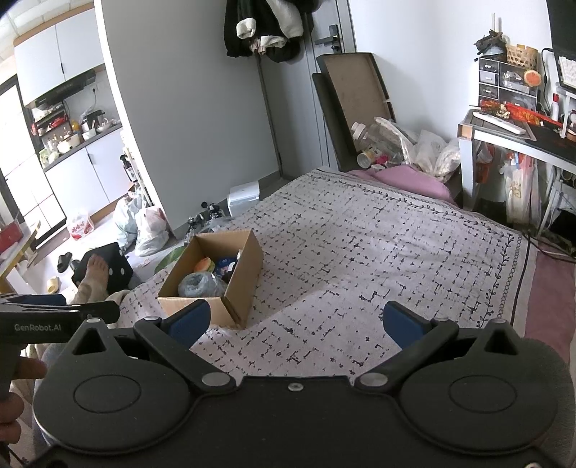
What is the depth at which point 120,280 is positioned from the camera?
1.191m

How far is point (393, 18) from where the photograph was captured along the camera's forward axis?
773 millimetres

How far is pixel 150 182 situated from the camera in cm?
134.6

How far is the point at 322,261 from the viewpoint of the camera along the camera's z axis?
56.3cm

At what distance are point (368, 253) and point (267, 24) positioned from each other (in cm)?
119.0

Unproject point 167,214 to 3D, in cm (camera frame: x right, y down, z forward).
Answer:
(-76.4, -13.8, 147.8)

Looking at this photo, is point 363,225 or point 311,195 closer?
point 363,225

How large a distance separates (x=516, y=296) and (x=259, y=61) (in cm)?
178.3

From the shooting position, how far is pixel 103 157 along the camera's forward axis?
192.1 cm

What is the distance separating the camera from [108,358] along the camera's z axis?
5.4 centimetres

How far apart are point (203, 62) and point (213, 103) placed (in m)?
0.272

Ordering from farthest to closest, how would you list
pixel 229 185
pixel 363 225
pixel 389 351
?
pixel 229 185, pixel 363 225, pixel 389 351

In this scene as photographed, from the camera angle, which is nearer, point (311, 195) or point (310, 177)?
point (311, 195)

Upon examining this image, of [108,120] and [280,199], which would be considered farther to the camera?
[108,120]

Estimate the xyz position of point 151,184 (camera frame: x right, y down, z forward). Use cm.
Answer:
(-82.4, -30.2, 135.8)

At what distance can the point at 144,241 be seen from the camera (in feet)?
4.745

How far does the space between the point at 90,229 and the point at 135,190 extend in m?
0.788

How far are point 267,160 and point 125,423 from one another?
190.2cm

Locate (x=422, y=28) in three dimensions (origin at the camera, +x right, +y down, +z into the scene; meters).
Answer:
(0.493, -0.812, 0.720)

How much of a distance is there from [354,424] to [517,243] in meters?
0.645

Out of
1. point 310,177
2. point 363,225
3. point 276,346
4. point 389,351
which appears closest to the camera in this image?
point 389,351

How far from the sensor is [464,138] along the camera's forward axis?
20.80 inches

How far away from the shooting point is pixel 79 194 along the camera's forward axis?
73.89 inches
